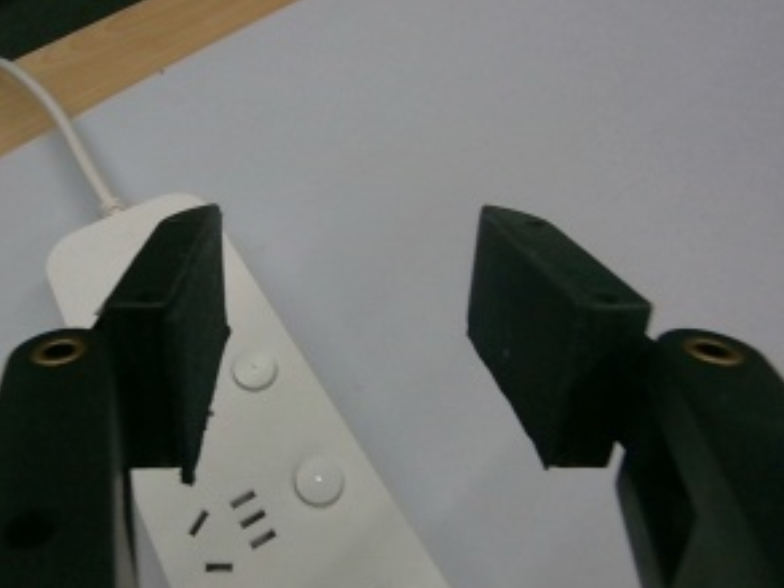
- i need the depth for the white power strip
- Estimated at 0.167 m.
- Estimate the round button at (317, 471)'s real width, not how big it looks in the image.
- I'd estimate 0.014 m.
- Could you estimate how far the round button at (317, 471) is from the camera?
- Maybe 0.173 m.
